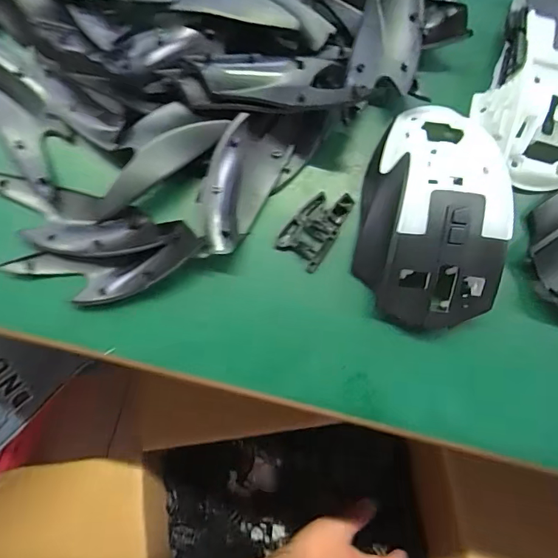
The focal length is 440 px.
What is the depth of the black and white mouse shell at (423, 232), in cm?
22.0
